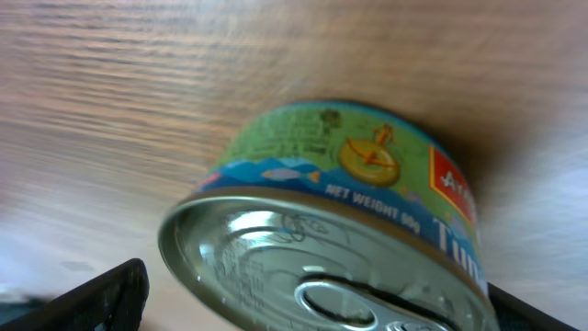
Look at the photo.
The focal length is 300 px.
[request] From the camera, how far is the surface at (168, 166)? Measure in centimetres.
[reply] 10.9 centimetres
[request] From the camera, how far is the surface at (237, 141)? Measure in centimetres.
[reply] 7.5 centimetres
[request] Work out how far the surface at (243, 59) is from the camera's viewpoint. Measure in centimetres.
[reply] 7.0 centimetres
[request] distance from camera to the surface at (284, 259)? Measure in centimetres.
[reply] 7.1 centimetres
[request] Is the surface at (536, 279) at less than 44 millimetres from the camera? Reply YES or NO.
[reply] NO
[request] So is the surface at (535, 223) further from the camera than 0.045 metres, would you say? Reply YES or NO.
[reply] YES
